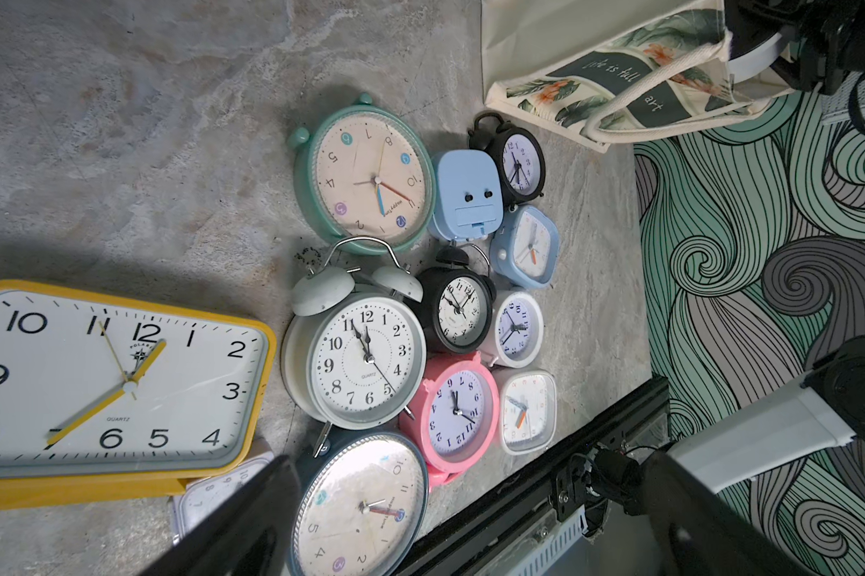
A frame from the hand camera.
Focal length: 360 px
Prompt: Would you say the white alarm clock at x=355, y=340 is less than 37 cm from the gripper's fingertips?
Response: yes

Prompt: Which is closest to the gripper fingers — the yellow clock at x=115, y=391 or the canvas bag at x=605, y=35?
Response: That would be the yellow clock.

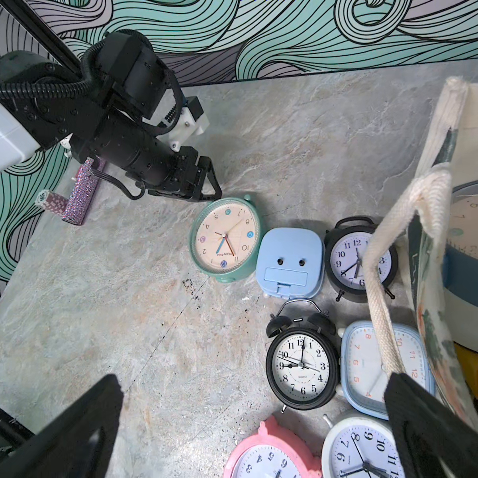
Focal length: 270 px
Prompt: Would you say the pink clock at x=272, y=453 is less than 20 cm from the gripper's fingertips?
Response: no

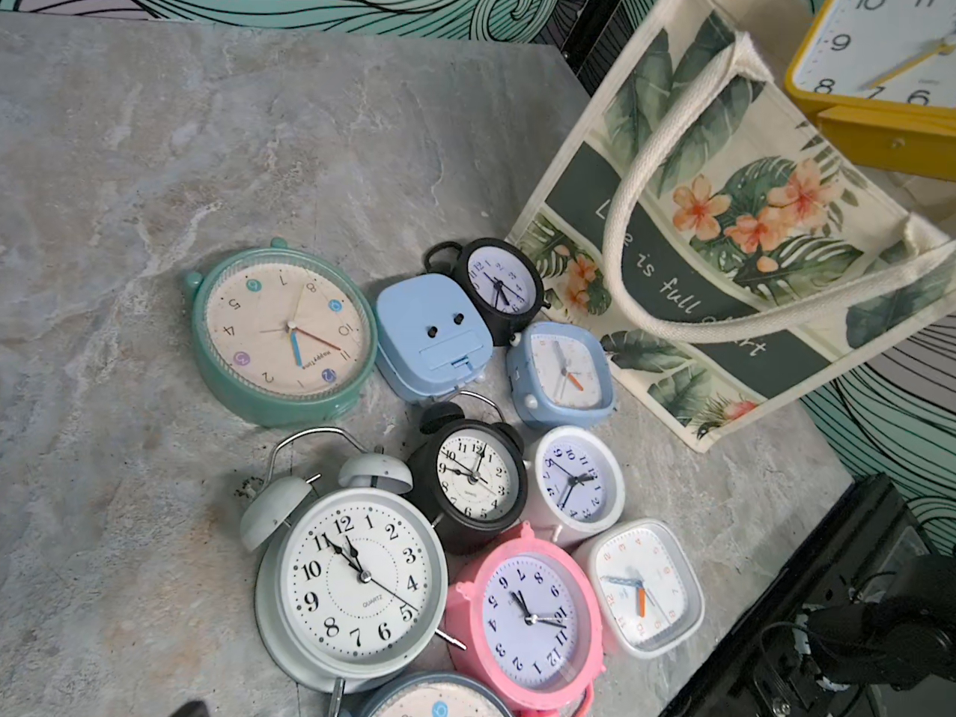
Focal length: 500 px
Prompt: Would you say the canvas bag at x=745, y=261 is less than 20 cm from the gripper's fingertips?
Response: no

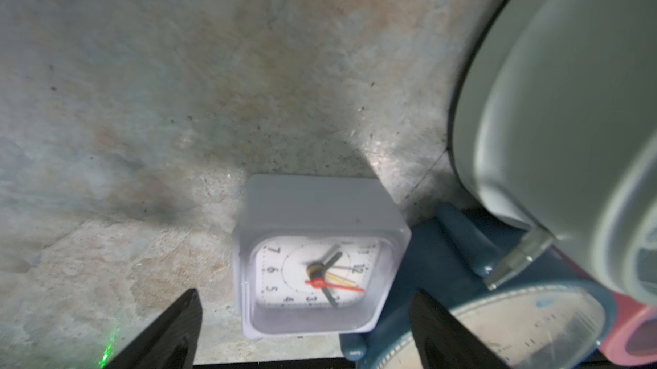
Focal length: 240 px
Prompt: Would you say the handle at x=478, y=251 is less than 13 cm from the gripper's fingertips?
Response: yes

